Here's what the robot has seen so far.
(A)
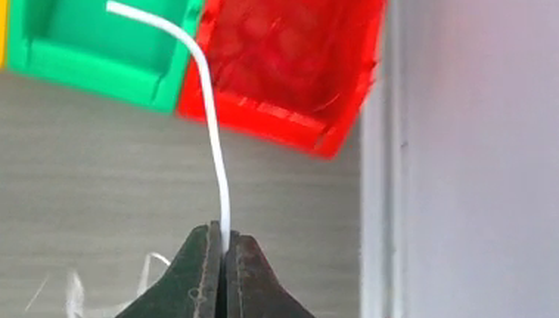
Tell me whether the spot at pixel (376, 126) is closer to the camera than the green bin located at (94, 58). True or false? false
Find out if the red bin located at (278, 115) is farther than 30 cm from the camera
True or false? true
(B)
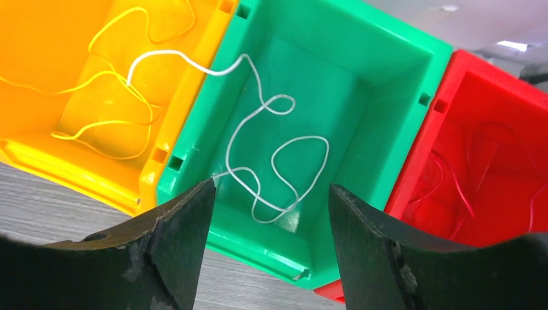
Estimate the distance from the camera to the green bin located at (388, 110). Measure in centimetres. around 18.5 cm
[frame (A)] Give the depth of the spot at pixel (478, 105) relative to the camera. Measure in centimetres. around 43.9 cm
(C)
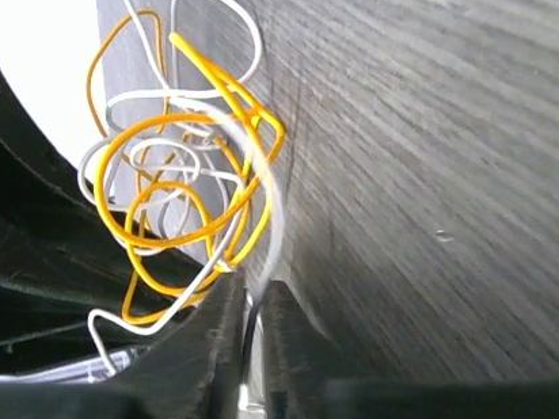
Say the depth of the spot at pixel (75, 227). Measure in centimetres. around 20.2 cm
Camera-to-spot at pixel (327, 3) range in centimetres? around 11.6 cm
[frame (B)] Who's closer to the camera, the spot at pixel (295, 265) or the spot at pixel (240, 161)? the spot at pixel (295, 265)
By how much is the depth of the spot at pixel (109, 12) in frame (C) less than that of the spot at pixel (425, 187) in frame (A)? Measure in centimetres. 7.2 cm
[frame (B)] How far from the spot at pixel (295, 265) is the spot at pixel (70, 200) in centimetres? around 18.6 cm
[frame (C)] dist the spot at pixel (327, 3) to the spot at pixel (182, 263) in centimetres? around 12.2 cm
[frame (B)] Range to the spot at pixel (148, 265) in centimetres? around 7.5 cm
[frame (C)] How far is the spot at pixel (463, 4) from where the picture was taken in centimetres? around 8.1 cm
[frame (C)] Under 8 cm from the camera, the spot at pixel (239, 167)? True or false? false
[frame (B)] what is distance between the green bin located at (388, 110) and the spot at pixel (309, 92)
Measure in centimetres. around 6.7 cm
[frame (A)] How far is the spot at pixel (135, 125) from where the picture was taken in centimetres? around 47.3 cm
